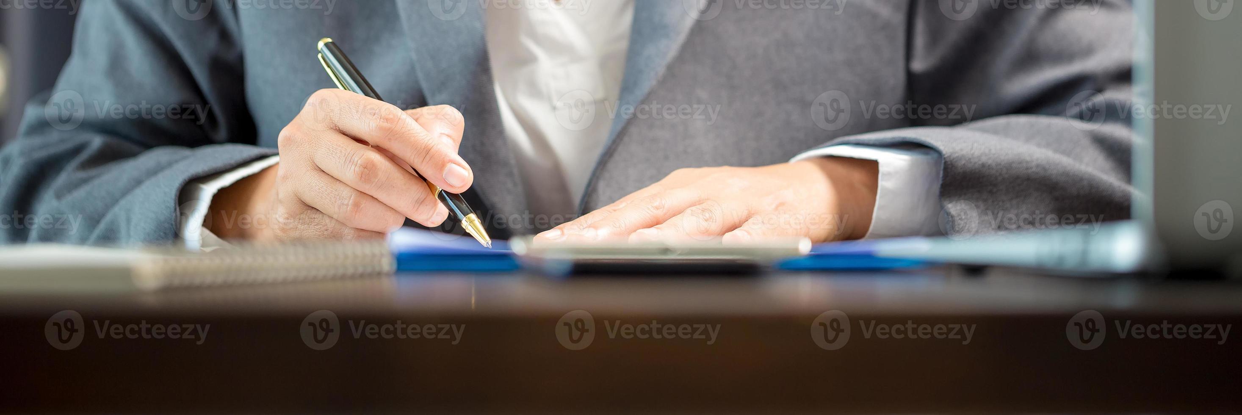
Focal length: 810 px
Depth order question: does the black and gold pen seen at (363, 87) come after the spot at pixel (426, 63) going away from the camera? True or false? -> false
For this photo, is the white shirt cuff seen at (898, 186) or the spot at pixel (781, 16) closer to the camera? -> the white shirt cuff seen at (898, 186)
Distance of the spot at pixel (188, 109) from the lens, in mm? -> 584 millimetres
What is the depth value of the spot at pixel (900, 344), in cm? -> 15.0 centimetres
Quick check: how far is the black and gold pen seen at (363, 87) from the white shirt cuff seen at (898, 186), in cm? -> 28.3 centimetres
